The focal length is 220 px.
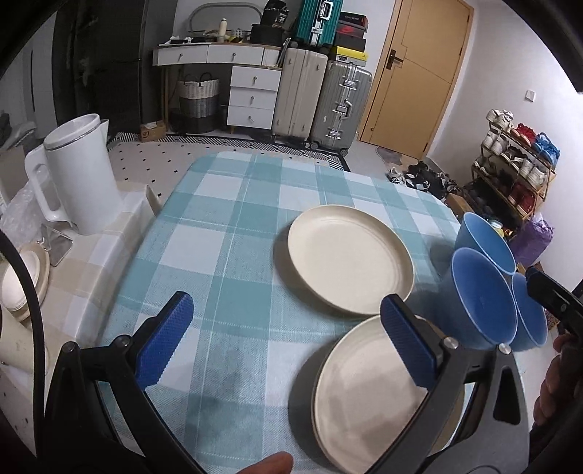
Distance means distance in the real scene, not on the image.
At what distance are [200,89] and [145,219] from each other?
1.665 metres

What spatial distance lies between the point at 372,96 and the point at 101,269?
2.870 meters

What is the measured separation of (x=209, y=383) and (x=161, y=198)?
124.0 centimetres

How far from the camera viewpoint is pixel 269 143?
6.632 feet

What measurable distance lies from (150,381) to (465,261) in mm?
469

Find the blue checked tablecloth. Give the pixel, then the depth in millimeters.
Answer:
[225,255], 333 millimeters

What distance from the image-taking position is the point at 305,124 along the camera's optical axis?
6.233 feet

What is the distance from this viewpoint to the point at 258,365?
222mm

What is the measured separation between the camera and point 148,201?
1.854 ft

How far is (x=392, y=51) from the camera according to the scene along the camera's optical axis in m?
1.731

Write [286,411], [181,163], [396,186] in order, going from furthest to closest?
1. [181,163]
2. [396,186]
3. [286,411]

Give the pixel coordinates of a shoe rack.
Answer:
(514, 170)

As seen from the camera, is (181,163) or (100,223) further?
(181,163)

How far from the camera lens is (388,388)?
0.209 m

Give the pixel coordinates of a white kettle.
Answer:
(80, 175)

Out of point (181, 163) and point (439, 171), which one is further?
point (439, 171)

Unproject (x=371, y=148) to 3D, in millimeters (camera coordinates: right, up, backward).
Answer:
(1099, 1001, -2565)

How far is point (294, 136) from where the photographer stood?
1.991 metres

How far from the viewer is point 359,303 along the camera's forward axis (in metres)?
0.306

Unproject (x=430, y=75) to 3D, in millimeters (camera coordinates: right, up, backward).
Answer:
(1809, 1890, -1839)
